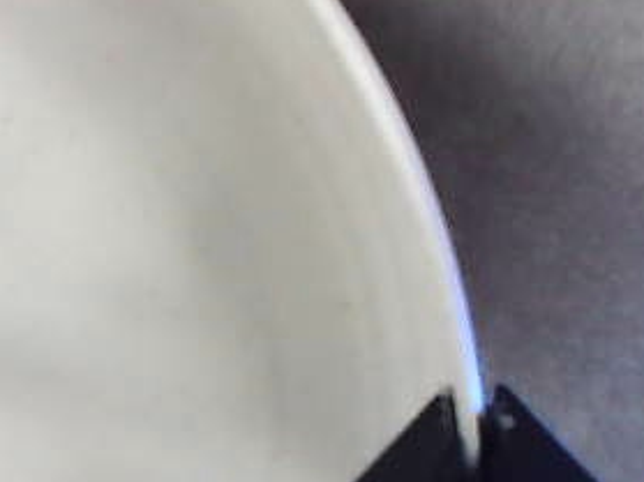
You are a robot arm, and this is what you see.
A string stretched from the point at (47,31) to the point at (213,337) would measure 5.5 centimeters.
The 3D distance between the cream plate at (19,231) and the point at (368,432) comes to 7.3 centimeters.
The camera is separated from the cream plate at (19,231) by 18.8 centimeters.
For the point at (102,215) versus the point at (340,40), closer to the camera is the point at (340,40).
